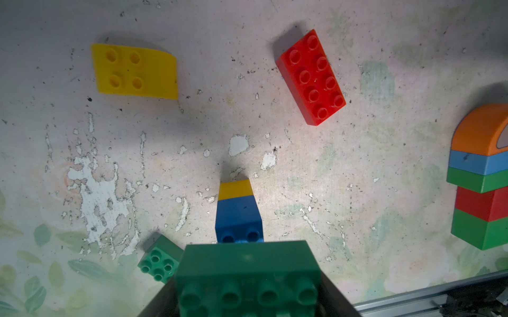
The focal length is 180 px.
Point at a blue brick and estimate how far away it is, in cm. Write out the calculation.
Pixel: (237, 217)
Edges: (215, 222), (260, 218)
Size in the image = √((260 - 215)² + (222 - 218)²) = 45 px
True size ≈ 3.3 cm
Distance = focal length × true size / size in the image = 180 × 3.3 / 45 = 13.2 cm
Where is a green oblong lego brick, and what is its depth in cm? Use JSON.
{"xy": [247, 274], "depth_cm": 6.6}
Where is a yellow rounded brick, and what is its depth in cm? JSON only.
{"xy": [134, 71], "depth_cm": 13.8}
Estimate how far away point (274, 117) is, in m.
0.174
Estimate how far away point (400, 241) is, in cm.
23.4
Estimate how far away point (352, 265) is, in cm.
23.9
